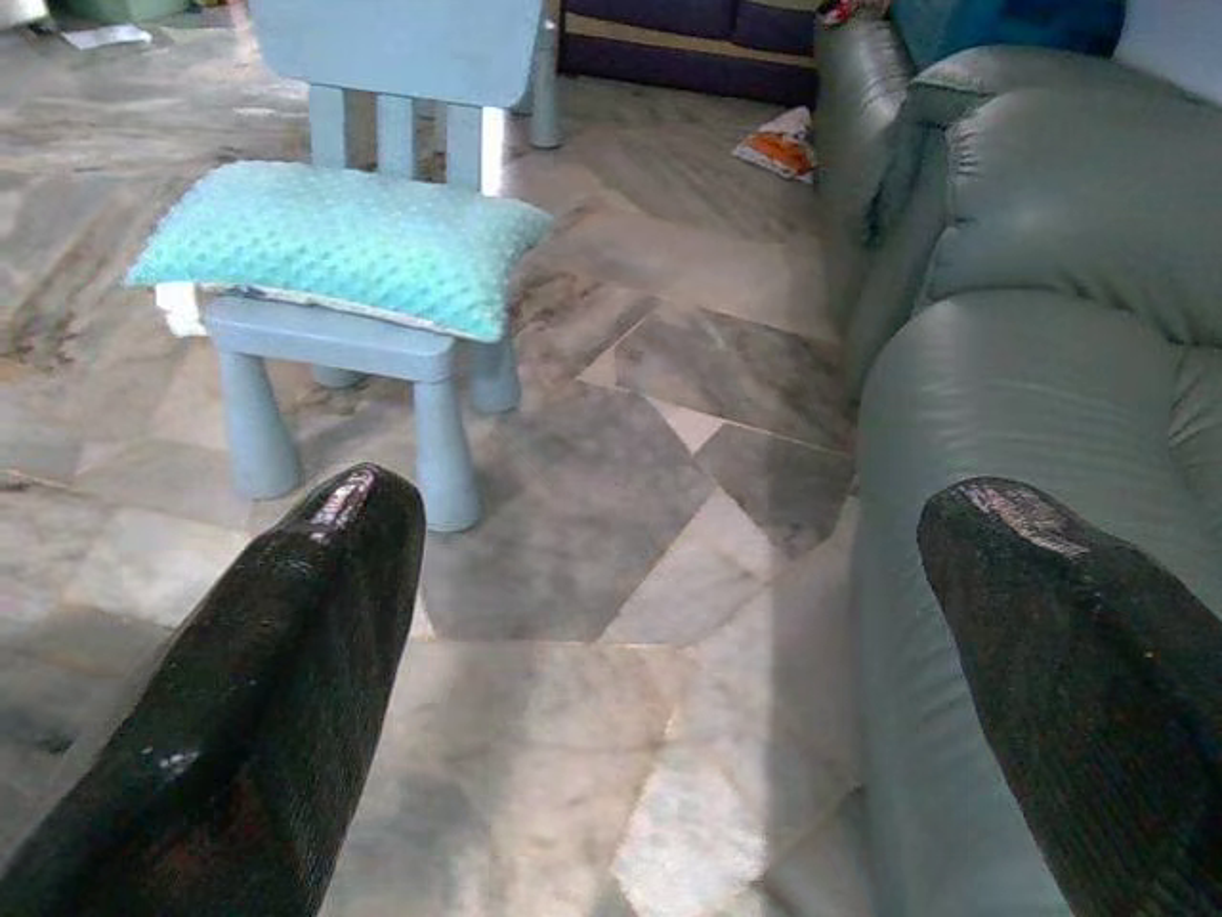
<question>In the frame, is the mint cushion near (396, 249) to the right or to the left of the pillow near (1089, 648)?</question>
<answer>left</answer>
<question>In the camera image, is the pillow near (1089, 648) up or down from the mint cushion near (396, 249)?</question>
<answer>down</answer>
<question>Destination is the pillow near (1089, 648). Moving the mint cushion near (396, 249) there: closer to the camera or farther from the camera?</question>
<answer>closer</answer>
